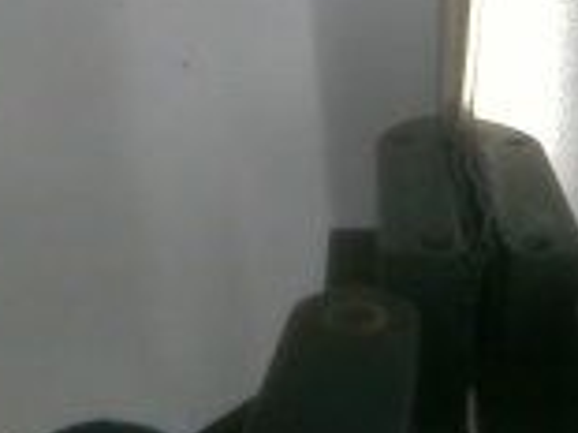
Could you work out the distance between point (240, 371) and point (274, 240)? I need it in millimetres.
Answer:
It's about 22 millimetres.
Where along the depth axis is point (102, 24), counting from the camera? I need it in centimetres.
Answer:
I'd say 12.8 centimetres.
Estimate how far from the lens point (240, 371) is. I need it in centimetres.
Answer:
13.7 centimetres from the camera.
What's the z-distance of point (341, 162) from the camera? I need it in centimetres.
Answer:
I'd estimate 13.4 centimetres.
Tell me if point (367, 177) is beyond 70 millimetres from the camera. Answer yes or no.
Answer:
yes
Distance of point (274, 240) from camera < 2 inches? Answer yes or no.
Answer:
no
